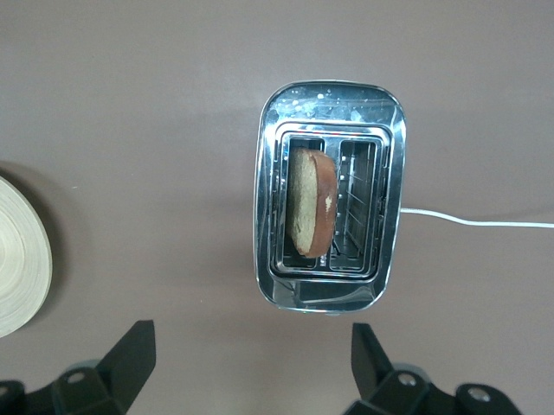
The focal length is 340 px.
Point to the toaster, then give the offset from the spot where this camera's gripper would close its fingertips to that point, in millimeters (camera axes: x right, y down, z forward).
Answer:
[329,113], offset (61, -154, 168)

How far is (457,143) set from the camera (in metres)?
0.518

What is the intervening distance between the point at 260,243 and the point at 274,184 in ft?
0.216

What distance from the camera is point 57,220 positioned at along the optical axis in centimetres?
55.0

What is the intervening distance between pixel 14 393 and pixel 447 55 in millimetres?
588

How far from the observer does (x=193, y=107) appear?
513 mm

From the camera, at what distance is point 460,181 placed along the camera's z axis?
1.733 ft

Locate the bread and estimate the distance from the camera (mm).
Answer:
(311,212), 319 mm

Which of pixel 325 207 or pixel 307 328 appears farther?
pixel 307 328

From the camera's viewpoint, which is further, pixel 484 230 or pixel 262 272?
pixel 484 230

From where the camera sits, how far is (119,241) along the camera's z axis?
1.817ft

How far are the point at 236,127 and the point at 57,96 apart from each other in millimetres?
281

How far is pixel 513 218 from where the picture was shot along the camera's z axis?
1.761ft

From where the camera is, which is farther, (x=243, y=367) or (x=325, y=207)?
(x=243, y=367)

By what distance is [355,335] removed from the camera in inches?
5.74

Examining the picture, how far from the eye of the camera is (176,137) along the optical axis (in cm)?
52.2

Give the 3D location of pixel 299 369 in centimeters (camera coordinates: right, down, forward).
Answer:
(3.7, 28.5, 59.1)

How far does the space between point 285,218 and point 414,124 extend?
0.290 metres

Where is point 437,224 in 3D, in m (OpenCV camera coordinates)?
(0.257, 0.025, 0.541)
